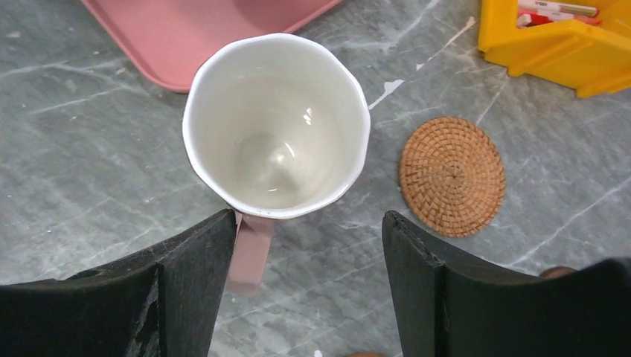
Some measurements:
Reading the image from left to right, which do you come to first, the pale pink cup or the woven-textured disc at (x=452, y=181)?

The pale pink cup

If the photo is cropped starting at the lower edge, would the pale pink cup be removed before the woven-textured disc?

No

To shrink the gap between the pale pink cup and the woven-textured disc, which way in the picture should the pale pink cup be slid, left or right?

Right

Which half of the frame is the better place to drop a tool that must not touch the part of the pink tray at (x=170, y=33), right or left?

Right

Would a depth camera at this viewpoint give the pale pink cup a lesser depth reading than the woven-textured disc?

Yes

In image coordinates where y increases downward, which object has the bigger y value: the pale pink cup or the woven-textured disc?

The woven-textured disc

